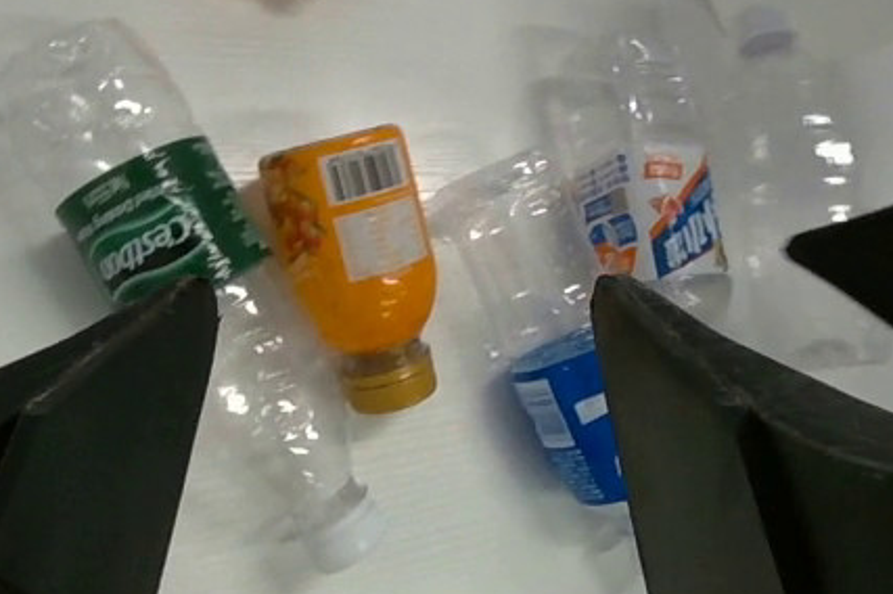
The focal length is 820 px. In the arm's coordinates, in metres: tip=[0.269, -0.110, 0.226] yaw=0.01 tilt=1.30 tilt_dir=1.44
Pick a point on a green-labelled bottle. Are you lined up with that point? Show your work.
Green-labelled bottle: pixel (143, 220)
Where the gripper would land if lowered straight down: (171, 416)
Error right in the picture ~ -0.028 m
Error up in the picture ~ 0.057 m
Picture right, in the arm's axes = (cos(yaw), sin(yaw)) = (cos(0.01), sin(0.01)) = (1.000, 0.010)
Picture up, in the arm's axes = (-sin(yaw), cos(yaw)) = (-0.010, 1.000)
Move = error right * picture right + error up * picture up = -0.028 * (1.000, 0.010) + 0.057 * (-0.010, 1.000) = (-0.029, 0.057) m
Goal = tip + move = (0.269, -0.110) + (-0.029, 0.057) = (0.240, -0.053) m
Distance to move = sqrt((-0.029)**2 + 0.057**2) = 0.064 m
Lined up (within 0.02 m)? 0.064 >= 0.02, so no
